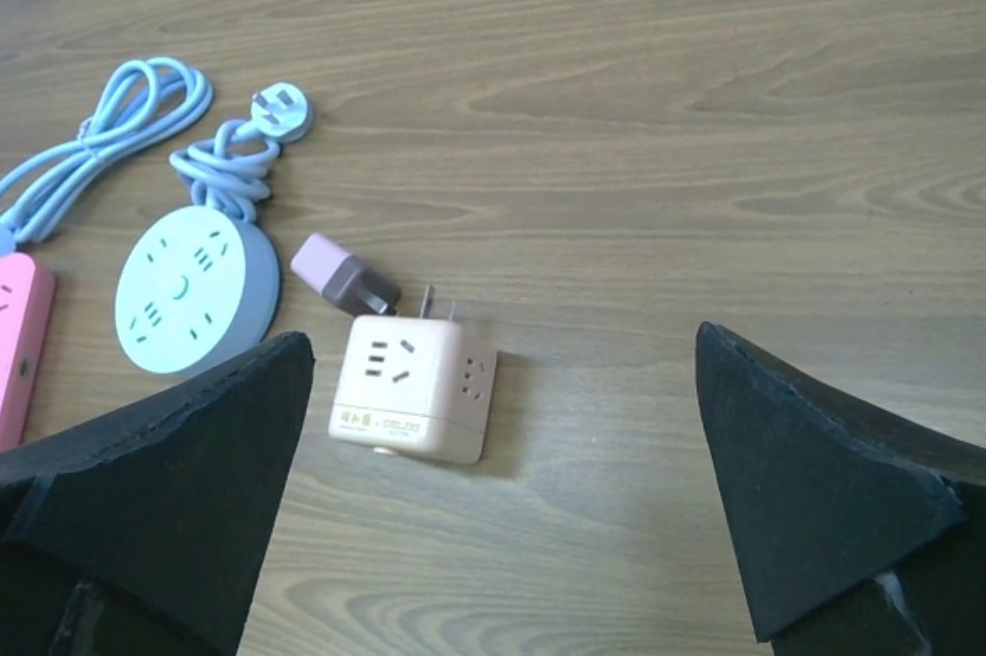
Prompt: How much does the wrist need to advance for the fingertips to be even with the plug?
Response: 13.0 centimeters.

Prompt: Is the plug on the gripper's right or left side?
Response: Left.

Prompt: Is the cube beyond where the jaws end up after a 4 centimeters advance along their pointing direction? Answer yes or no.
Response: Yes.

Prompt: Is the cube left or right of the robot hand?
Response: Left.

